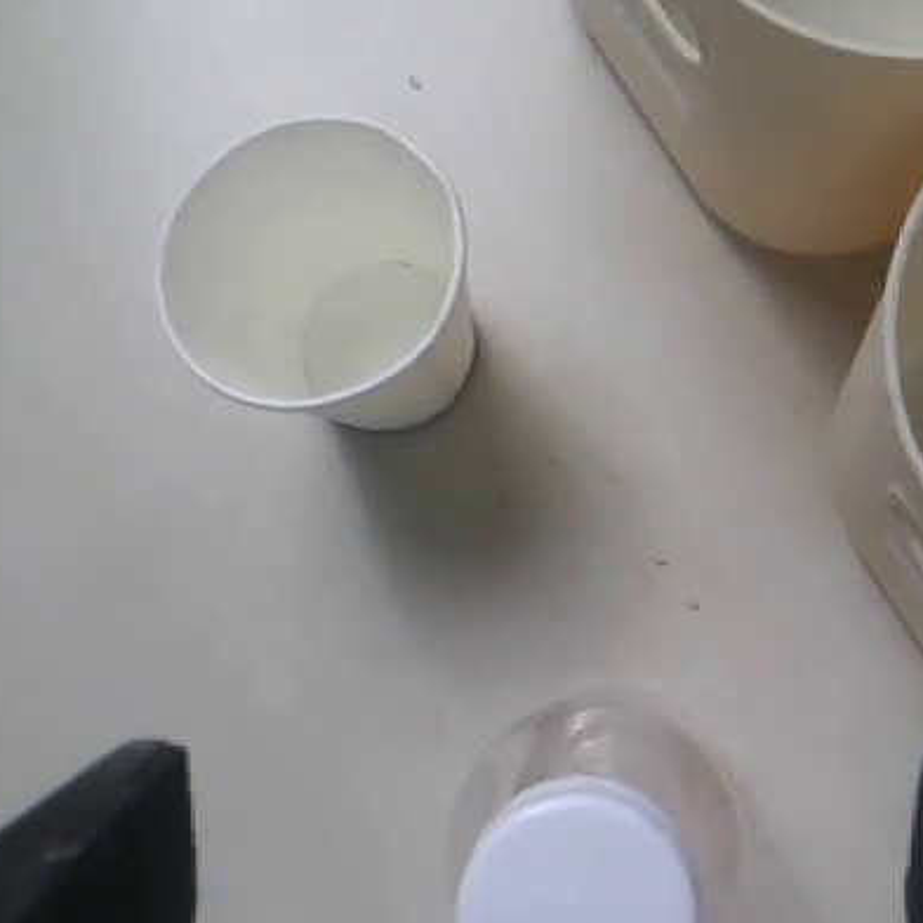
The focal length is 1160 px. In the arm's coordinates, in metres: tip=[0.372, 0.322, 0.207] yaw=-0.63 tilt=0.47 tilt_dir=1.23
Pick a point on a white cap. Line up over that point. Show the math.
White cap: pixel (573, 910)
Where the gripper would land: (651, 696)
Error right in the image ≈ -0.006 m
Error up in the image ≈ -0.024 m
Image right, in the arm's axes = (cos(yaw), sin(yaw)) = (cos(-0.63), sin(-0.63)) = (0.808, -0.589)
Image up, in the arm's axes = (-sin(yaw), cos(yaw)) = (0.589, 0.808)
Move = error right × image right + error up × image up = -0.006 × (0.808, -0.589) + (-0.024) × (0.589, 0.808) = (-0.019, -0.016) m
Target = tip + move = (0.372, 0.322) + (-0.019, -0.016) = (0.353, 0.306) m
Distance to move = √((-0.019)² + (-0.016)²) = 0.025 m
Lined up before the move (within 0.02 m)? 0.025 ≥ 0.02, so no
